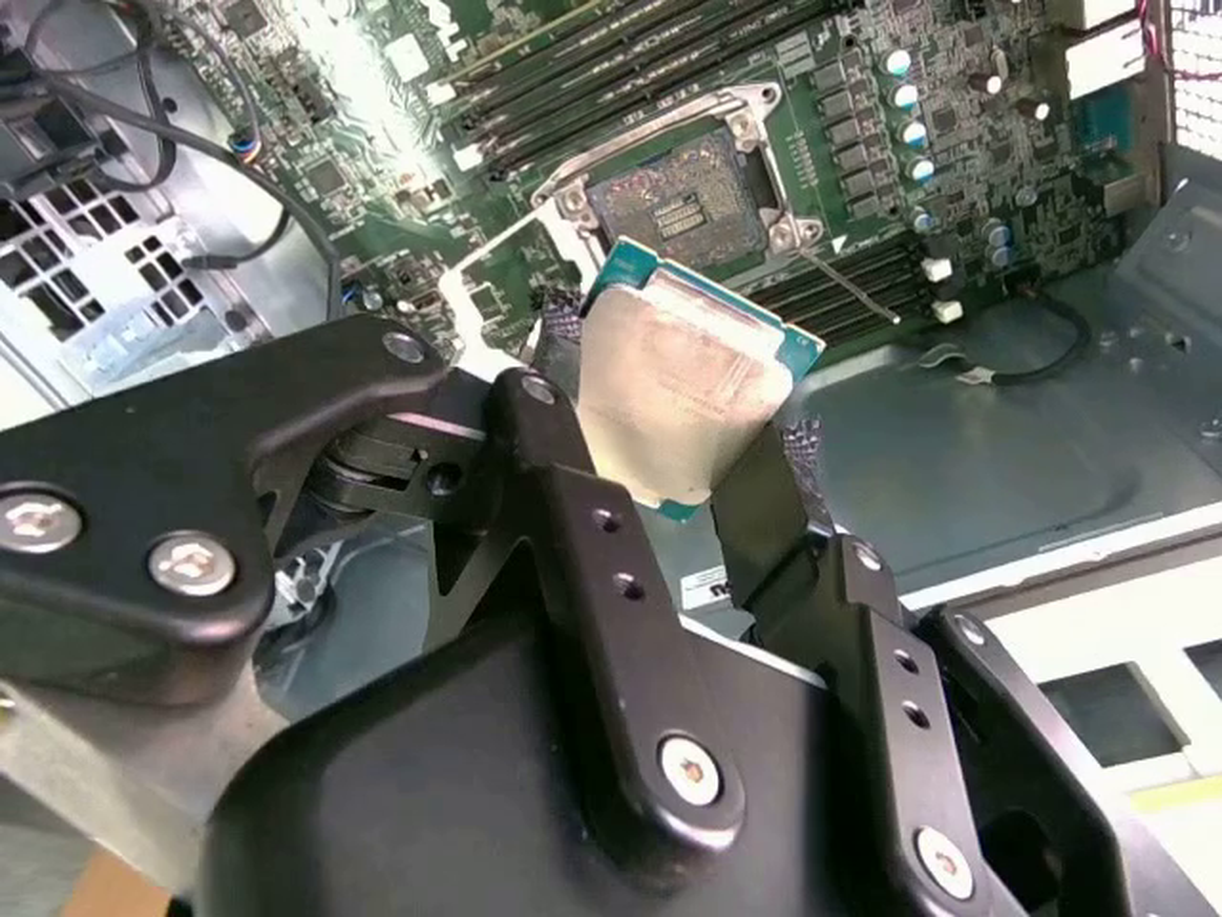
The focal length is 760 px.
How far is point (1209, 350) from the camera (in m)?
0.224
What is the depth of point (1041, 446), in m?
0.255
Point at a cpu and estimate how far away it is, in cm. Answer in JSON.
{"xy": [686, 373], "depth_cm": 14.3}
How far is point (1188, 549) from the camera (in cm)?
20.3
